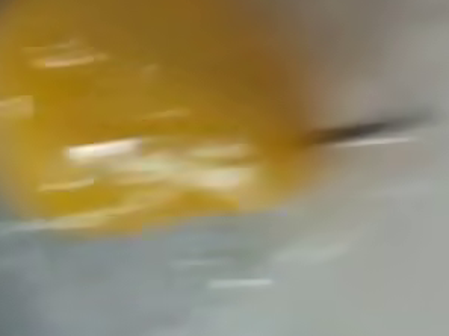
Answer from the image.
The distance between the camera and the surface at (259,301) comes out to 0.232 m.
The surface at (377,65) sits 0.202 m from the camera.
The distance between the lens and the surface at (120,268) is 0.257 m.
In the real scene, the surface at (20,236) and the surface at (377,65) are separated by 0.132 m, point to point.
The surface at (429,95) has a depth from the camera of 0.197 m.
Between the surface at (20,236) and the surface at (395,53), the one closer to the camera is the surface at (395,53).
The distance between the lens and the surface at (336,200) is 0.214 m.
